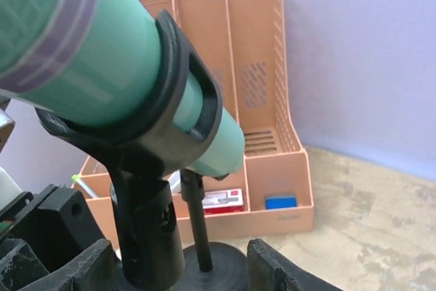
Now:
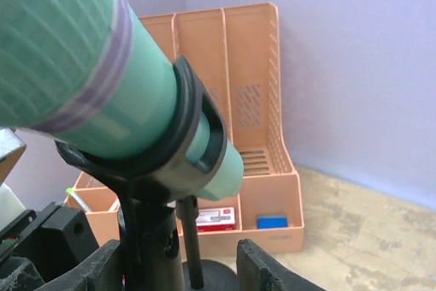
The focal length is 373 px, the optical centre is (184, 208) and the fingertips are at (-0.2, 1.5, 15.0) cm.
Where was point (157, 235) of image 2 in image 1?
[152, 209]
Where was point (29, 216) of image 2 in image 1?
[26, 198]
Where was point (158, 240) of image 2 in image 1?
[153, 215]
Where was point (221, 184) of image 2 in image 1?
[220, 156]
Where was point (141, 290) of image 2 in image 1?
[139, 270]
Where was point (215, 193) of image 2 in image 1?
[214, 166]
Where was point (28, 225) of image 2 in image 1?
[24, 207]
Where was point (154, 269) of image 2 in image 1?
[151, 246]
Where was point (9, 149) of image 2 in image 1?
out of view
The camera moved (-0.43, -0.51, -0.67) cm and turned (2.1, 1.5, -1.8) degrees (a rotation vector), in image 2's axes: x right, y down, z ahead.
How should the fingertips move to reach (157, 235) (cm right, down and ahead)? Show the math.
In image 1: (152, 209)
Lens distortion: small
With the camera's turn undone = (152, 209) rotated by (-2.1, -1.5, 1.8) degrees = (142, 222)
Shift in x = 142 − 157 = -15 px
Pixels from centre = 142 − 184 = -42 px
Depth = (focal length × move right − pixels from centre × move ahead) / shift = (373 × (-0.43) − (-42) × (-0.67)) / (-15) = (-160.39 − 28.14) / (-15) = -188.53 / (-15) = 12.6 cm
Right of the camera = (x − centre x) × depth / focal length = (157 − 184) × 12.6 / 373 = -0.9 cm
Down from the camera = (y − centre y) × depth / focal length = (235 − 208) × 12.6 / 373 = 0.9 cm
From the fingertips = (right, down, depth) − fingertips = (-0.9, 0.9, 12.6) − (-0.2, 1.5, 15.0) = (-0.7, -0.6, -2.4) cm
Between the fingers? no
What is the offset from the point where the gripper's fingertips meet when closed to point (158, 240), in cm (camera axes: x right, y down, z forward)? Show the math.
In image 1: (153, 215)
Lens distortion: small
With the camera's turn undone = (153, 215) rotated by (-2.1, -1.5, 1.8) degrees = (143, 228)
Shift in x = 143 − 158 = -15 px
Pixels from centre = 143 − 184 = -41 px
Depth = (focal length × move right − pixels from centre × move ahead) / shift = (373 × (-0.43) − (-41) × (-0.67)) / (-15) = (-160.39 − 27.47) / (-15) = -187.86 / (-15) = 12.5 cm
Right of the camera = (x − centre x) × depth / focal length = (158 − 184) × 12.5 / 373 = -0.9 cm
Down from the camera = (y − centre y) × depth / focal length = (240 − 208) × 12.5 / 373 = 1.1 cm
From the fingertips = (right, down, depth) − fingertips = (-0.9, 1.1, 12.5) − (-0.2, 1.5, 15.0) = (-0.7, -0.4, -2.5) cm
Between the fingers? no
